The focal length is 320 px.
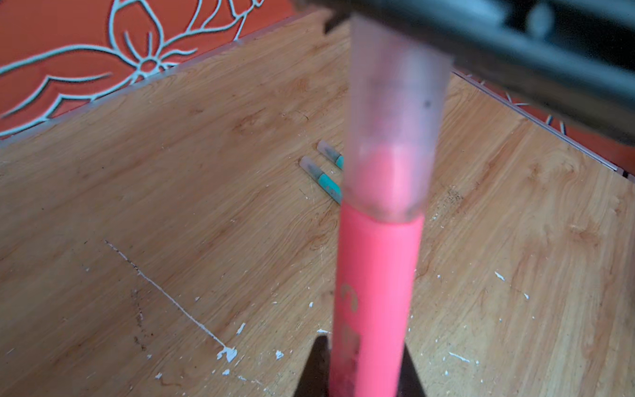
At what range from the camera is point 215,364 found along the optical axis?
308 millimetres

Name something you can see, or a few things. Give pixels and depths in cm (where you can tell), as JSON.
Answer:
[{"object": "red-pink pen", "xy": [376, 289], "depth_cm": 6.0}, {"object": "translucent pen cap", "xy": [396, 118]}]

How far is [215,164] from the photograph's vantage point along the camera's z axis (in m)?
0.42

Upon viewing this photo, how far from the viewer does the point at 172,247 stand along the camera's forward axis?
1.186 ft

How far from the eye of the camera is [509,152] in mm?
462

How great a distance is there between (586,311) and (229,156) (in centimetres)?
46.3

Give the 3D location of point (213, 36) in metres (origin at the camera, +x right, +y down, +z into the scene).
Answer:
(-0.178, -0.266, 0.555)

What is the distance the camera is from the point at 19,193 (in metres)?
0.39

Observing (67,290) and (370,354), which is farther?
(67,290)

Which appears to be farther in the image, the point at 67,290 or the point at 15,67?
the point at 15,67

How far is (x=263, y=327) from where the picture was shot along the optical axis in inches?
12.77

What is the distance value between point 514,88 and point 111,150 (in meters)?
0.48

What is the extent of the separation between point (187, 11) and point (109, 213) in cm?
31.3

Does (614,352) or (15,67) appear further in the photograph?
(15,67)

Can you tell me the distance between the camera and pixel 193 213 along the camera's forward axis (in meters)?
0.38

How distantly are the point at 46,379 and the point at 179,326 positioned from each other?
0.10m

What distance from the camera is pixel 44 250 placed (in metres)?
0.35

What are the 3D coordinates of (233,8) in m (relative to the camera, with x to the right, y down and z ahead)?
(-0.145, -0.312, 0.549)
